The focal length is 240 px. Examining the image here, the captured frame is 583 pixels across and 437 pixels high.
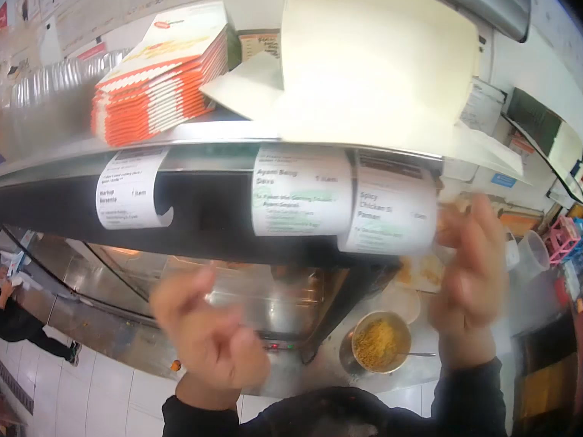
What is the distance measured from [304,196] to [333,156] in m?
0.035

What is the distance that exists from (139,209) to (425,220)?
179 millimetres

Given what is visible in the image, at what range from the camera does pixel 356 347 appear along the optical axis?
0.598 metres

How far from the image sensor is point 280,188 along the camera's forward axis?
0.421 feet

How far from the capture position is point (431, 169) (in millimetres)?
142

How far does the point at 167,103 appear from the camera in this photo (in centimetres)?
12.5

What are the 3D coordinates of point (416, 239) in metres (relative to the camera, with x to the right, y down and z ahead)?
(0.077, 0.012, 0.130)

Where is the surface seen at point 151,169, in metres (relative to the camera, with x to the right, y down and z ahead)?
(-0.089, -0.032, 0.129)

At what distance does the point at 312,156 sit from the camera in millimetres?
139

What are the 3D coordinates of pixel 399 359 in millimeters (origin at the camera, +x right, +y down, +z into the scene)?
(334, 418, 557)

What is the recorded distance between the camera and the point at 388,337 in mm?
592

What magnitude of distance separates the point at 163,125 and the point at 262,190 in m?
0.080

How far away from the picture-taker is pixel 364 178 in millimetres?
131

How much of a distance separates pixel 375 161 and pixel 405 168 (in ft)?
0.071

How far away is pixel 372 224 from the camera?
0.130 m

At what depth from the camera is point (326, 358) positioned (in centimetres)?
60.2
